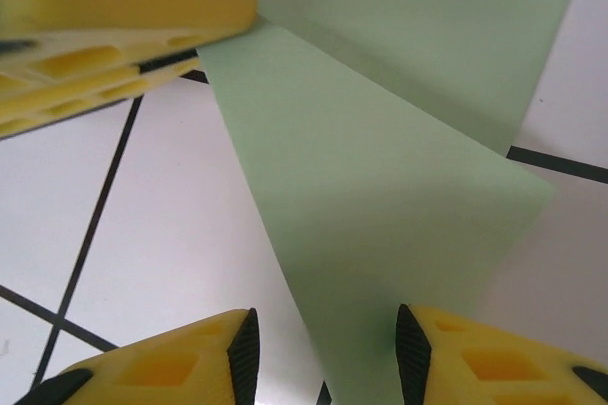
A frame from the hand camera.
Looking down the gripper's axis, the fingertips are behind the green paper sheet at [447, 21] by 63 millimetres.
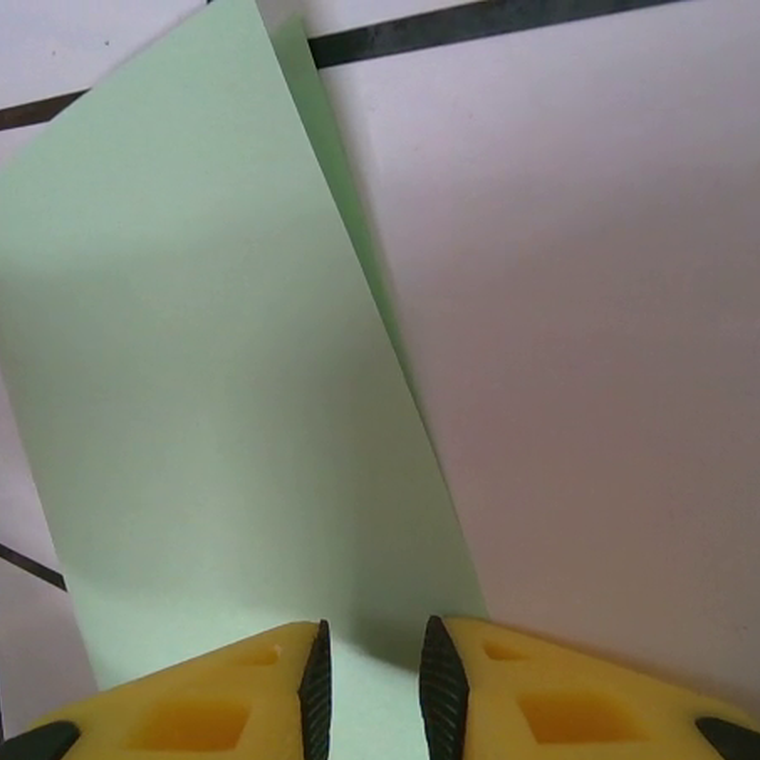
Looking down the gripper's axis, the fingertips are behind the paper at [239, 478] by 23 millimetres.
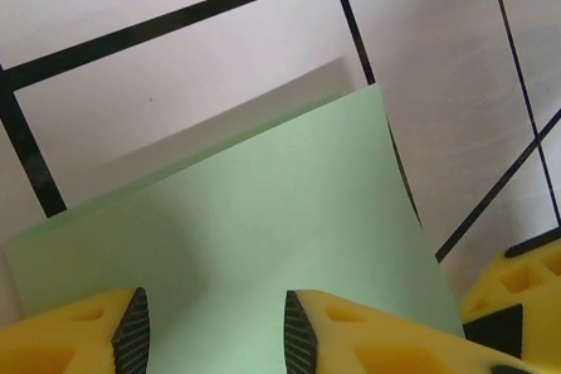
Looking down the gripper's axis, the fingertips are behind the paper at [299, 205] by 37 millimetres.
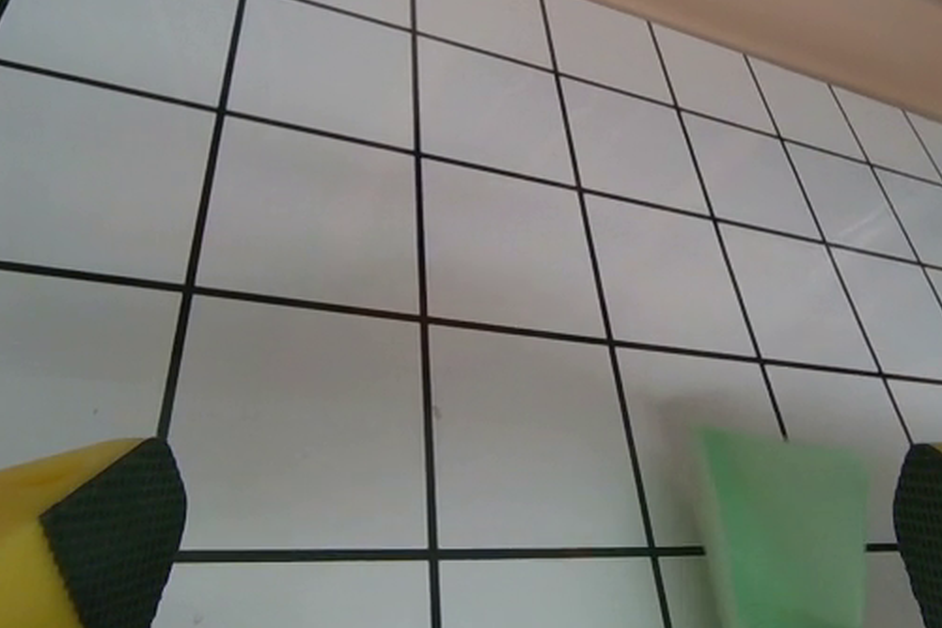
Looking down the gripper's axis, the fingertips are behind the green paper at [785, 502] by 190 millimetres.
